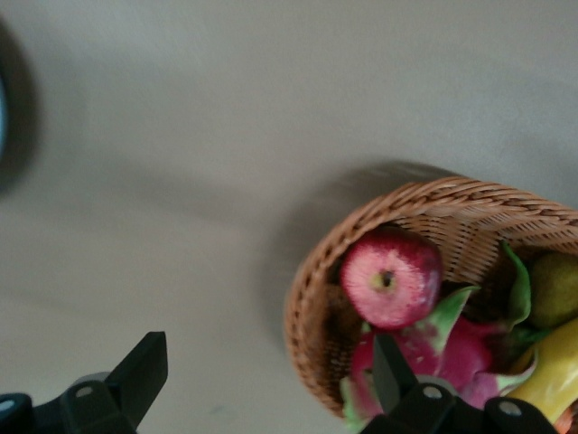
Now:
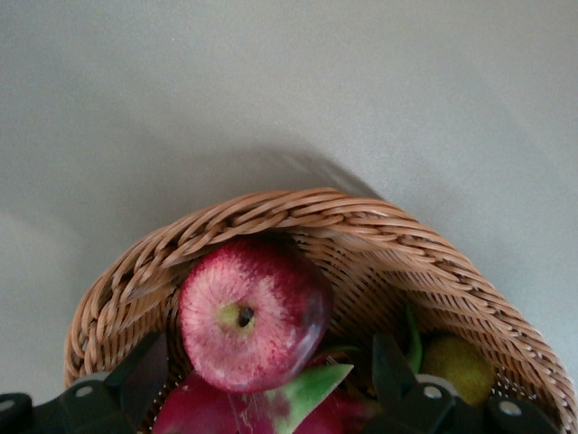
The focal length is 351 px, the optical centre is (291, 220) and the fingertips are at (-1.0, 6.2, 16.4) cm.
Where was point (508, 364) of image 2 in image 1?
out of view
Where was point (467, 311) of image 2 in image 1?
[548, 229]
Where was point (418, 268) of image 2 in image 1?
[495, 211]
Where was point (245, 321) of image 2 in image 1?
[388, 281]
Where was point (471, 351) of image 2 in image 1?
[568, 258]
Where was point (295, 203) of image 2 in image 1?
[392, 201]
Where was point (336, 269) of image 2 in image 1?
[436, 234]
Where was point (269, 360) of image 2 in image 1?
[412, 298]
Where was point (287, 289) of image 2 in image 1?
[407, 253]
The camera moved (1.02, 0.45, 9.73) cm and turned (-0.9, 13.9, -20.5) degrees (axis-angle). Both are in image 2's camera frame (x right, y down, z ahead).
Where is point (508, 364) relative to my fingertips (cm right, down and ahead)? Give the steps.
Match in image 1: out of view, so can't triangulate
Estimated depth ≈ 22.8 cm
Right of the camera ≈ 14.2 cm
Down from the camera ≈ 9.5 cm
From the fingertips = (right, down, depth) - fingertips = (14.2, 9.5, 22.8) - (-1.0, 6.2, 16.4) = (15.2, 3.3, 6.4) cm
Between the fingers? no
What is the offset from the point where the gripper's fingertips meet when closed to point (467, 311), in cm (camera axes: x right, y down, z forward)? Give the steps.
Match in image 1: (548, 229)
Lens distortion: small
Without the rotation = (548, 229) rotated by (0.9, -13.9, 20.5) degrees = (421, 287)
Disparity in x = 421 - 467 = -46 px
Pixels from centre = 421 - 291 = 130 px
Depth = (focal length * move right - pixels from centre * move ahead) / disparity = (351 * 1.02 - 130 * 9.73) / (-46) = (358.02 - 1264.9) / (-46) = -906.88 / (-46) = 19.7 cm
Right of the camera = (x - centre x) * depth / focal length = (467 - 291) * 19.7 / 351 = 9.9 cm
Down from the camera = (y - centre y) * depth / focal length = (311 - 220) * 19.7 / 351 = 5.1 cm
From the fingertips = (right, down, depth) - fingertips = (9.9, 5.1, 19.7) - (-1.0, 6.2, 16.4) = (10.9, -1.1, 3.3) cm
Between the fingers? no
